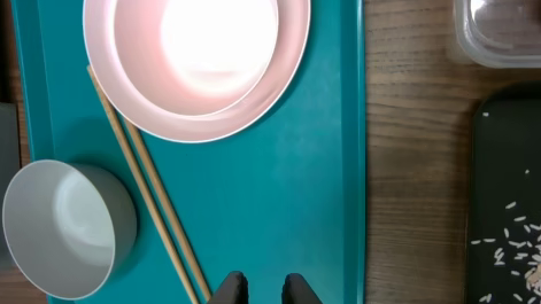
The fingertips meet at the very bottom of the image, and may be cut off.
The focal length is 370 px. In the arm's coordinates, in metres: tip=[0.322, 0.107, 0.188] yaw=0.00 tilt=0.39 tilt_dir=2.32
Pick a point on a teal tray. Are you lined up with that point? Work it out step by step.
Teal tray: pixel (268, 186)
Spot straight below the gripper: (335, 166)
Error right in the picture ≈ -0.053 m
Error up in the picture ≈ -0.019 m
Picture right, in the arm's axes = (cos(yaw), sin(yaw)) = (cos(0.00), sin(0.00)) = (1.000, 0.000)
Picture up, in the arm's axes = (-sin(yaw), cos(yaw)) = (0.000, 1.000)
Move = error right · picture right + error up · picture up = -0.053 · (1.000, 0.000) + (-0.019) · (0.000, 1.000) = (-0.053, -0.019) m
Goal = tip + move = (0.322, 0.107) + (-0.053, -0.019) = (0.269, 0.088) m
Length of the move = √((-0.053)² + (-0.019)²) = 0.056 m
Lined up (within 0.02 m)? 0.056 ≥ 0.02, so no
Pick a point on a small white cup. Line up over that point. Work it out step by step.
Small white cup: pixel (68, 205)
Spot straight below the gripper: (335, 166)
Error right in the picture ≈ -0.253 m
Error up in the picture ≈ -0.051 m
Picture right, in the arm's axes = (cos(yaw), sin(yaw)) = (cos(0.00), sin(0.00)) = (1.000, 0.000)
Picture up, in the arm's axes = (-sin(yaw), cos(yaw)) = (0.000, 1.000)
Move = error right · picture right + error up · picture up = -0.253 · (1.000, 0.000) + (-0.051) · (0.000, 1.000) = (-0.253, -0.051) m
Goal = tip + move = (0.322, 0.107) + (-0.253, -0.051) = (0.069, 0.056) m
Length of the move = √((-0.253)² + (-0.051)²) = 0.258 m
Lined up before the move (within 0.02 m)? 0.258 ≥ 0.02, so no
